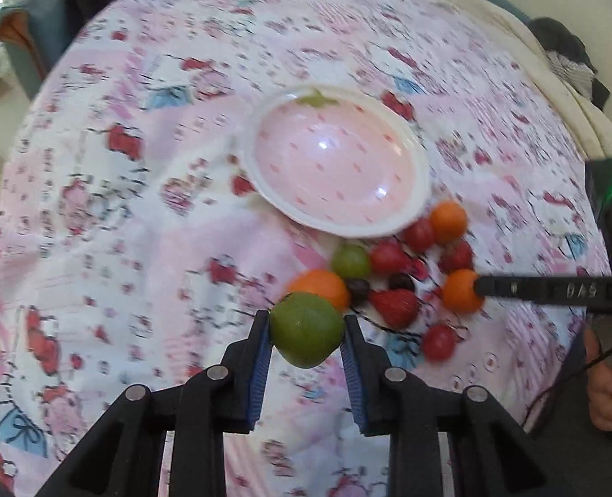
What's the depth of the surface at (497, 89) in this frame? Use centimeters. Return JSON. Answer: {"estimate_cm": 41.0}
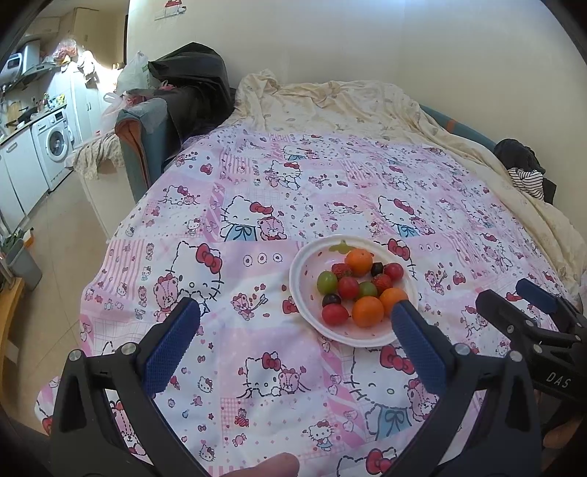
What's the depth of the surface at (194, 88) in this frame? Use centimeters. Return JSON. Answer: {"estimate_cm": 81.1}
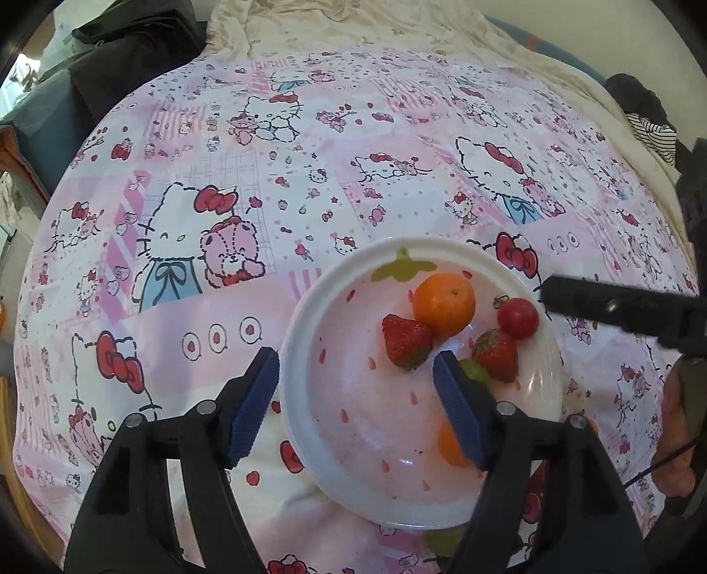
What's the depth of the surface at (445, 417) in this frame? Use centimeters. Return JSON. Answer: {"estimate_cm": 16.0}
